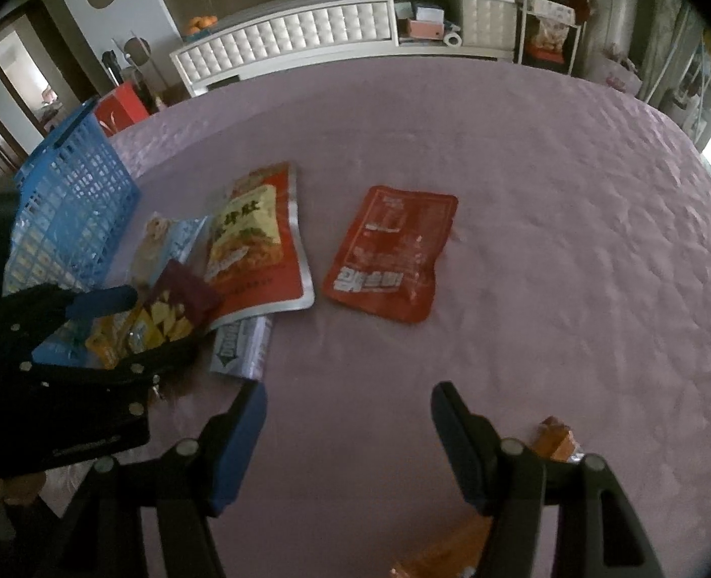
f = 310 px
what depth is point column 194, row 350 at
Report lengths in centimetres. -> 14.9
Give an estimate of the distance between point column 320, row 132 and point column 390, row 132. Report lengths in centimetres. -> 6.0
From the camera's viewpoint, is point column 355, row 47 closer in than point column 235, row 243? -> no
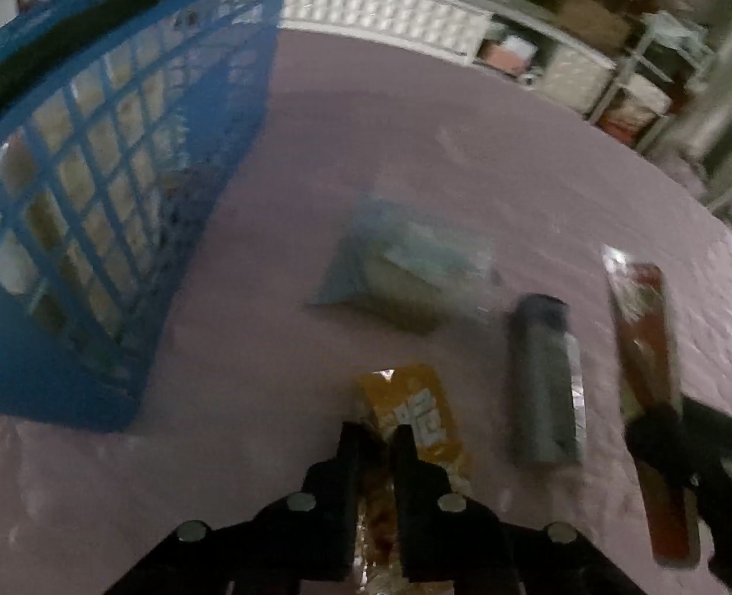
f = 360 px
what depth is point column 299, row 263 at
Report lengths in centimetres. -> 17.4
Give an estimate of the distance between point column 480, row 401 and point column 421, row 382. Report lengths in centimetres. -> 4.2
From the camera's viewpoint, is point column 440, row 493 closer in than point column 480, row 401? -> yes
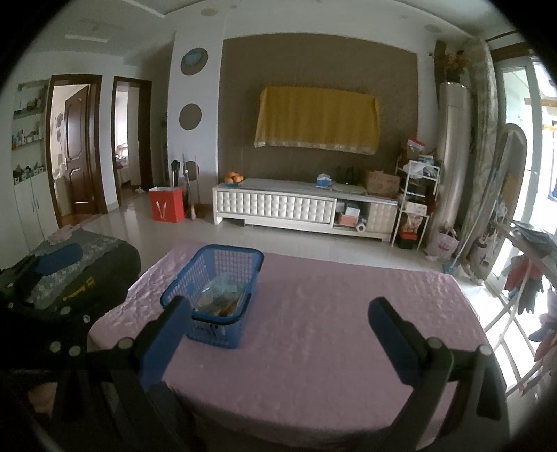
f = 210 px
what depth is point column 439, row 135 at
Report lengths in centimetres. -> 140.3
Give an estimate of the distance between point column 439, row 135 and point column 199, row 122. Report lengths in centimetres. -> 236.8
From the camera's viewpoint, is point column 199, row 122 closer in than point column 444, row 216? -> no
